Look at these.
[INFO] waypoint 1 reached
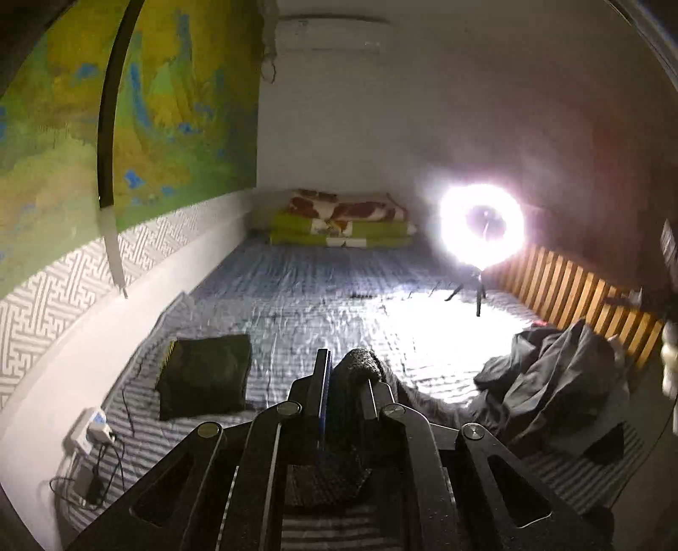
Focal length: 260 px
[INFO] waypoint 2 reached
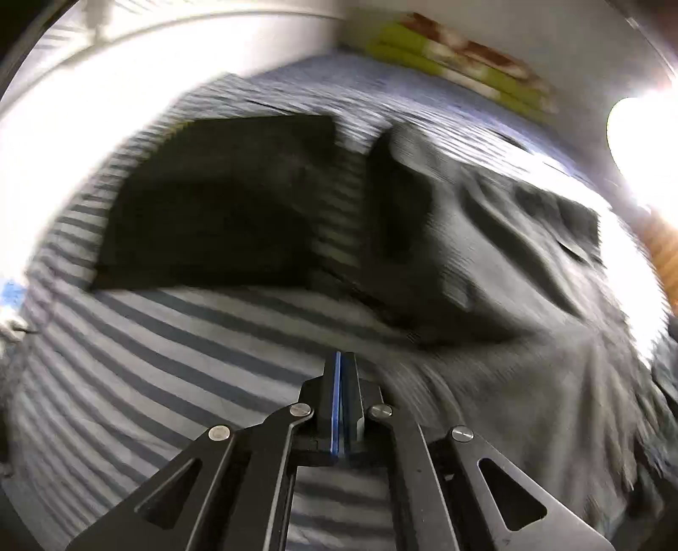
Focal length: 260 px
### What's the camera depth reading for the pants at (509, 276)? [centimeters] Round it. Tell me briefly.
Approximately 17 centimeters.

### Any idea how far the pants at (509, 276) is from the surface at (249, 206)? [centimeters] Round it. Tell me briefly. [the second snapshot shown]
Approximately 20 centimeters.

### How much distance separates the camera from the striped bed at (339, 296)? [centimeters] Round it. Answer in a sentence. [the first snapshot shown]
The depth is 96 centimeters.

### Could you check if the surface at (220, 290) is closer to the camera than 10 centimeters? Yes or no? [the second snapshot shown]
no

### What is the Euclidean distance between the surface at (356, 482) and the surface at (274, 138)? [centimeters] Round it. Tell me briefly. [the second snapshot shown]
29 centimeters or so.

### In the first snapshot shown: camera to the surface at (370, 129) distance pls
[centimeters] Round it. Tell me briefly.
Approximately 142 centimeters.

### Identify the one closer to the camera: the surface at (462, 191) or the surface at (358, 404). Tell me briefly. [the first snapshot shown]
The surface at (358, 404), it seems.

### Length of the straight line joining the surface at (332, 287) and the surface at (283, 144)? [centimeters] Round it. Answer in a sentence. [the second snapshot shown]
My estimate is 15 centimeters.

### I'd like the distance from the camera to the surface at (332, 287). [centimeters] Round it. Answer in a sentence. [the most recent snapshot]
It's roughly 17 centimeters from the lens.

